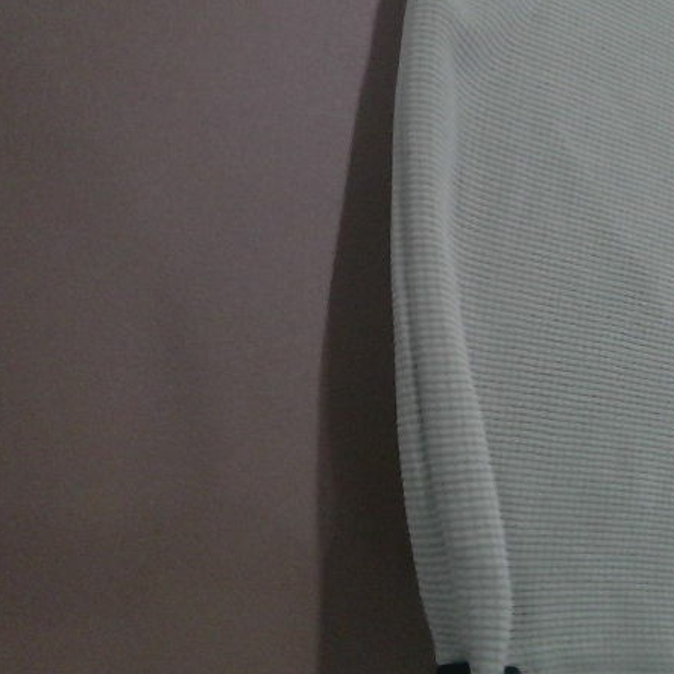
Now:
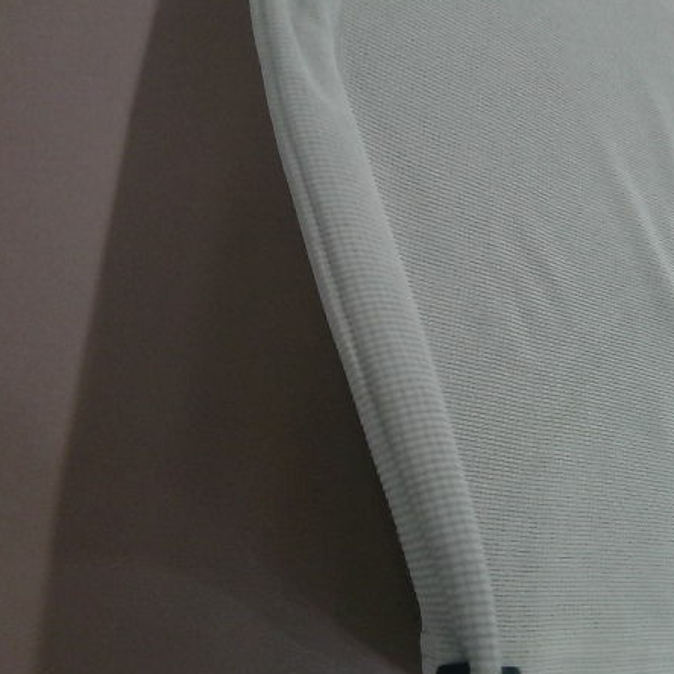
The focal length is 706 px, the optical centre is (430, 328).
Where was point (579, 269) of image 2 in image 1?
out of view
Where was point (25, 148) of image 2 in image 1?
[266, 35]
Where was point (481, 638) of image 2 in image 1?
moved
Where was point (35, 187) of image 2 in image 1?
[281, 83]
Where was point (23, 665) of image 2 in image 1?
[298, 665]
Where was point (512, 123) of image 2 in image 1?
out of view
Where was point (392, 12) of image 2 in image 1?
out of view
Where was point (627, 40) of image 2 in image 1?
out of view
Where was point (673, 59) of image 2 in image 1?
out of view
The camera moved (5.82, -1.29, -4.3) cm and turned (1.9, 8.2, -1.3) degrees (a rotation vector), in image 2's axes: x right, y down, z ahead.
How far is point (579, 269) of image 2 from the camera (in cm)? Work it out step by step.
In image 1: out of view, so can't triangulate
Depth ≈ 32.8 cm
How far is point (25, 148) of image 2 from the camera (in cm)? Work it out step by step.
In image 1: (266, 35)
Lens distortion: small
With the camera's turn undone = (266, 35) rotated by (-1.9, -8.2, 1.3) degrees = (165, 45)
Parallax in x = 165 - 25 = 140 px
Pixels from centre = 165 - 430 = -265 px
Depth = (focal length · move right - pixels from centre · move ahead) / parallax = (706 · 5.82 - (-265) · (-4.3)) / 140 = (4108.92 - 1139.5) / 140 = 2969.42 / 140 = 21.2 cm
